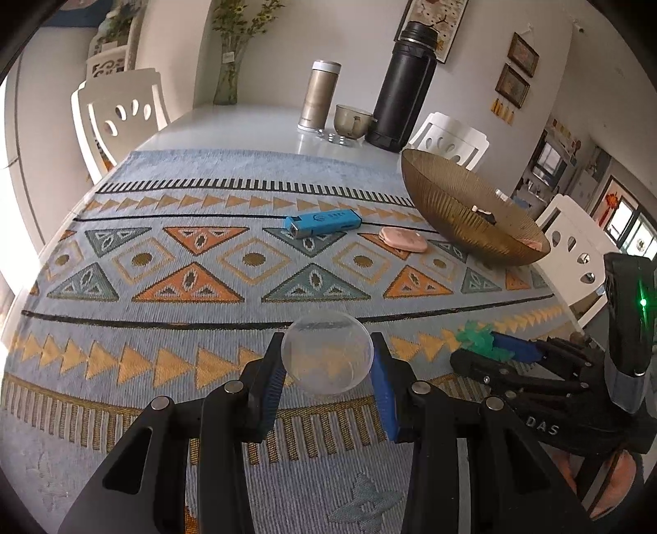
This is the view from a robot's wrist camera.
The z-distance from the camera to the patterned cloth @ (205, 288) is 7 inches.
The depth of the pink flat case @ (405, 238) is 10 inches.
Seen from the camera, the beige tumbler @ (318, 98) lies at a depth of 20 inches.
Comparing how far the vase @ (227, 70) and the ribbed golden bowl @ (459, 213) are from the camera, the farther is the vase.
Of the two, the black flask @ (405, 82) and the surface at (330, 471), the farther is the black flask @ (405, 82).
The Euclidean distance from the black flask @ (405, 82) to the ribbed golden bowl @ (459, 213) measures 19 inches.
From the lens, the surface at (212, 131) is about 17 inches away.
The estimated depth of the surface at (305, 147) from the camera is 18 inches.
